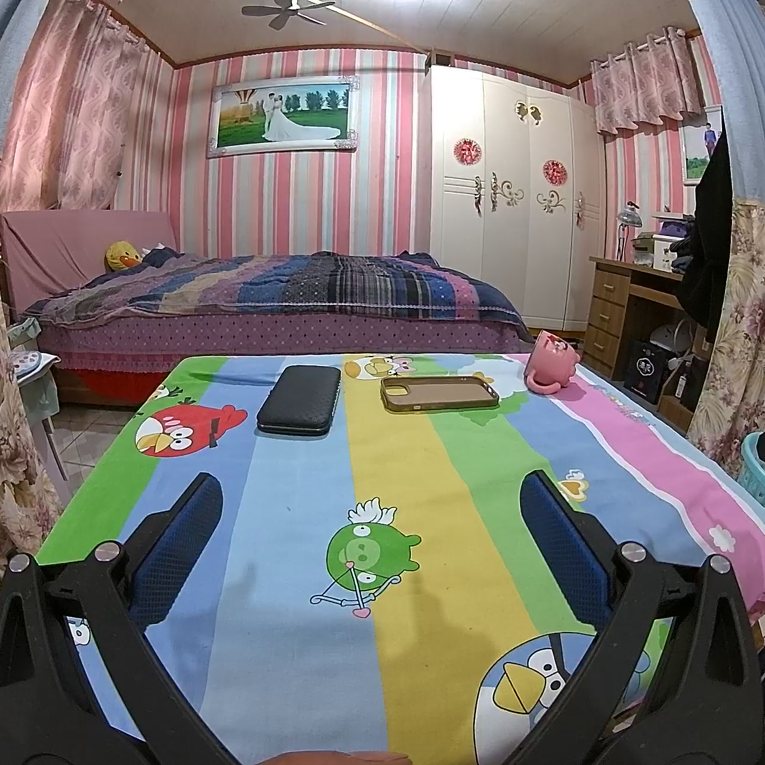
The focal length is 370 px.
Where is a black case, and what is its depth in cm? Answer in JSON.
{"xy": [302, 399], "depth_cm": 42.2}
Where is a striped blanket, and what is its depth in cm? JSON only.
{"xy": [413, 280], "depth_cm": 129.0}
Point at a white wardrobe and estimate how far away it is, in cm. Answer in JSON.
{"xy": [517, 155], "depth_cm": 225.9}
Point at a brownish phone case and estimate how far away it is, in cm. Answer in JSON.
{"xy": [429, 394], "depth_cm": 46.7}
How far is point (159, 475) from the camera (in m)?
0.290
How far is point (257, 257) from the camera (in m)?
2.575
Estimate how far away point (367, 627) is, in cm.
17.5
